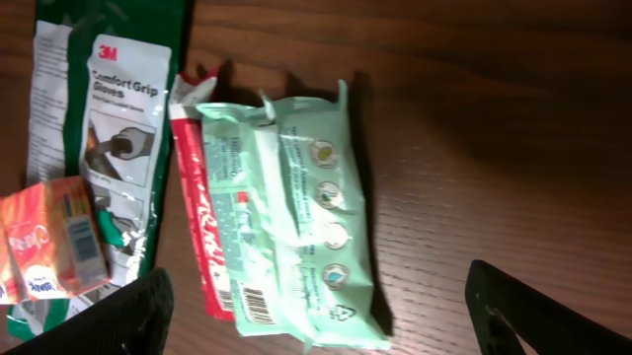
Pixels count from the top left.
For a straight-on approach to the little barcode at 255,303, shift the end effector 3 centimeters to the left and 6 centimeters down.
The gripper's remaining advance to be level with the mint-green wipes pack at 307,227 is 5 centimeters.
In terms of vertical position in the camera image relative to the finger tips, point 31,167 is further up.
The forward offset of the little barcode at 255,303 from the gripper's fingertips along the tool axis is 5 centimeters.
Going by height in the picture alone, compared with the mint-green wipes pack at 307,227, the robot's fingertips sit lower.
